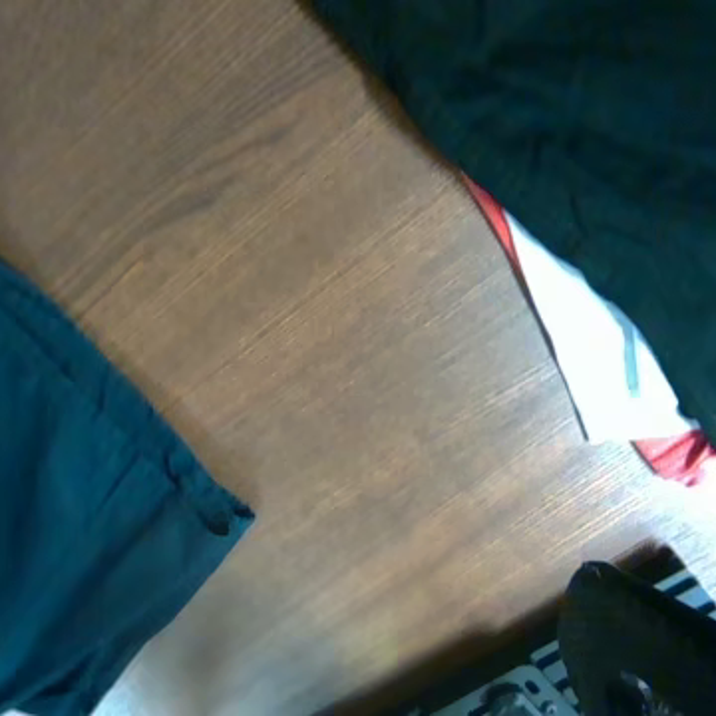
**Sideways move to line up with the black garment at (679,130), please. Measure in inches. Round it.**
7 in to the right.

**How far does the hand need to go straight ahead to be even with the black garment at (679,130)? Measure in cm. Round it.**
24 cm.

